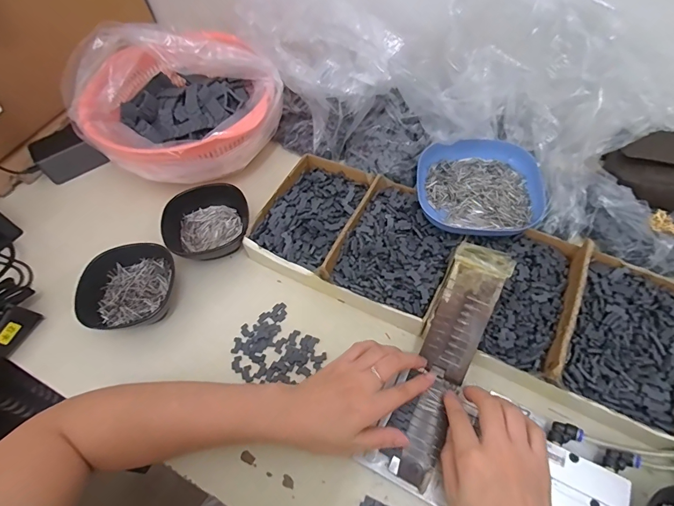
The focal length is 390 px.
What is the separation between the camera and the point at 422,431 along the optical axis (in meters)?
0.37

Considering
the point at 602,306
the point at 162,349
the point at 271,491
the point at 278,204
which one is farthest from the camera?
the point at 278,204

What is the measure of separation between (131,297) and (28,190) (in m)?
0.32

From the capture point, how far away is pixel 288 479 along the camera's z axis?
370 millimetres

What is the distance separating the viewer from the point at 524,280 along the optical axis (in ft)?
1.42

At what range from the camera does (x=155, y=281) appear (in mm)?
461

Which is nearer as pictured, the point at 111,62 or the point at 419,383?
the point at 419,383

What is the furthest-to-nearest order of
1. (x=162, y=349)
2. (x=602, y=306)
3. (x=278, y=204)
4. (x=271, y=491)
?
(x=278, y=204)
(x=162, y=349)
(x=602, y=306)
(x=271, y=491)

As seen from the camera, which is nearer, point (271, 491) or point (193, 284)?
point (271, 491)

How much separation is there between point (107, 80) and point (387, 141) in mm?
399

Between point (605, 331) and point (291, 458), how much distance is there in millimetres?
343

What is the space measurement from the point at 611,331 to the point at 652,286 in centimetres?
7.0

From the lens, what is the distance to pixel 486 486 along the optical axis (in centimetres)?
29.0

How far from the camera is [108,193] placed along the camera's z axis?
59.2cm

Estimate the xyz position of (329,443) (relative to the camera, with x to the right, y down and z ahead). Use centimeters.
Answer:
(-0.6, 16.6, 33.7)

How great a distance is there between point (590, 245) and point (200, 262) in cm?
45.0

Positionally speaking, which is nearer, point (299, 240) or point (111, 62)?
point (299, 240)

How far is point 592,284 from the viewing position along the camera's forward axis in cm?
41.4

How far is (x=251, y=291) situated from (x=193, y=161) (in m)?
0.18

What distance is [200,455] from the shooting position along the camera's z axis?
38.3 centimetres

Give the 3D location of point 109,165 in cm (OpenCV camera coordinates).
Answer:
(-36.0, -13.8, 61.2)

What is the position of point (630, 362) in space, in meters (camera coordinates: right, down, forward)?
(0.289, 0.107, 0.381)

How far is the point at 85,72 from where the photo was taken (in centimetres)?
53.1
